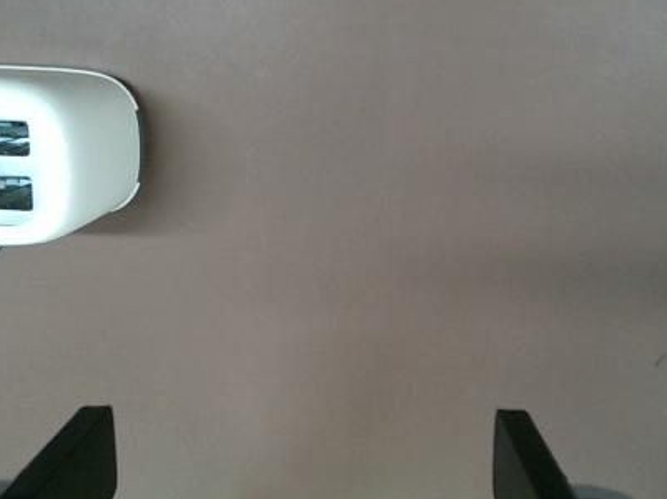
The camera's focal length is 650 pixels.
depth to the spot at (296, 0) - 22.9 in
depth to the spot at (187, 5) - 23.1 in
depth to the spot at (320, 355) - 26.7 in
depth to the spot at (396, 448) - 27.7 in
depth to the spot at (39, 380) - 27.6 in
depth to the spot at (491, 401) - 27.0 in
